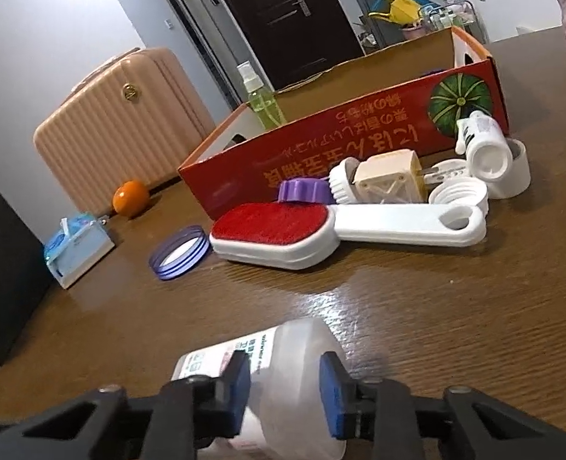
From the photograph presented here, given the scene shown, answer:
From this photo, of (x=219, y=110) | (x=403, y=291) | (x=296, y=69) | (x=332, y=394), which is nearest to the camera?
(x=332, y=394)

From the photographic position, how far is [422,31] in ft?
7.394

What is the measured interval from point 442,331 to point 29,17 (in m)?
3.628

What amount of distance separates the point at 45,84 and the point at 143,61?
2978mm

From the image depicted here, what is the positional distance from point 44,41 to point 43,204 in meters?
1.599

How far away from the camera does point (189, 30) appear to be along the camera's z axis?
353.6 centimetres

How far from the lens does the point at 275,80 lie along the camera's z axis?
15.788 ft

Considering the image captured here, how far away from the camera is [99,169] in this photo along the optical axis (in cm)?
69.4

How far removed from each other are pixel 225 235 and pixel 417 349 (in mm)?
198

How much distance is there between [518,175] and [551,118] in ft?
0.420

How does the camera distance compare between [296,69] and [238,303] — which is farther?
[296,69]

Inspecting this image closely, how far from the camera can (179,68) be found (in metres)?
0.698

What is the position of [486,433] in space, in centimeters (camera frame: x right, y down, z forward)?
(4.2, 4.1, 6.8)

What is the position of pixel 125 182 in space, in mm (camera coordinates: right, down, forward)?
(-266, -85, 655)

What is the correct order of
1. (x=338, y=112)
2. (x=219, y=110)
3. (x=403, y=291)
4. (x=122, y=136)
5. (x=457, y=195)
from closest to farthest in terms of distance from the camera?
(x=403, y=291) → (x=457, y=195) → (x=338, y=112) → (x=122, y=136) → (x=219, y=110)

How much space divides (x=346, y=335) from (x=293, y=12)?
4878mm

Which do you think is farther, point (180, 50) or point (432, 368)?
point (180, 50)

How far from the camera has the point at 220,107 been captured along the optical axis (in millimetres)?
3523

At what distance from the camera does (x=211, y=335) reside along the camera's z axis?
11.12 inches

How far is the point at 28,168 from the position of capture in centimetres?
328.8

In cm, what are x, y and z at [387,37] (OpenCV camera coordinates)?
(79.8, -150.8, 285.0)

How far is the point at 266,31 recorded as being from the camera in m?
4.501

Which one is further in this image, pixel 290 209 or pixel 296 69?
pixel 296 69
